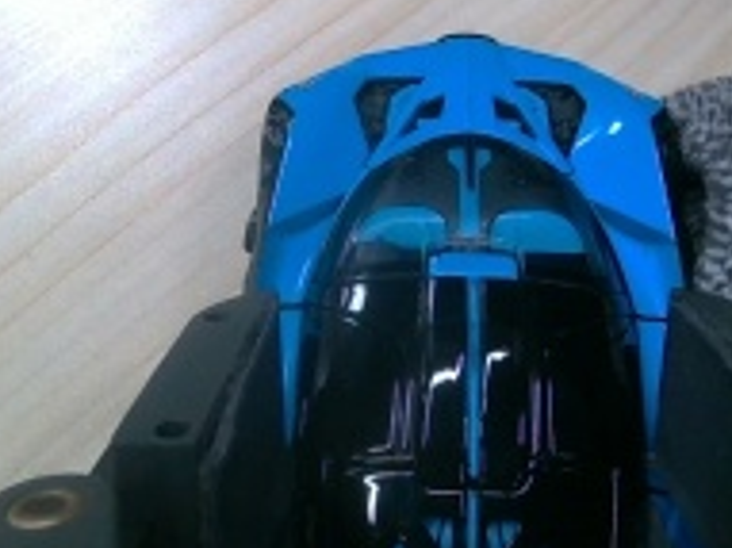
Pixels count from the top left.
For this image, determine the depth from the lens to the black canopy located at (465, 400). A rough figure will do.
About 85 millimeters.
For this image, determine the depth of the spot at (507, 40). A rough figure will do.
About 177 millimeters.
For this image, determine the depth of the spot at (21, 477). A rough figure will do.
About 133 millimeters.
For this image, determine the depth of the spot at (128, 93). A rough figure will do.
About 174 millimeters.
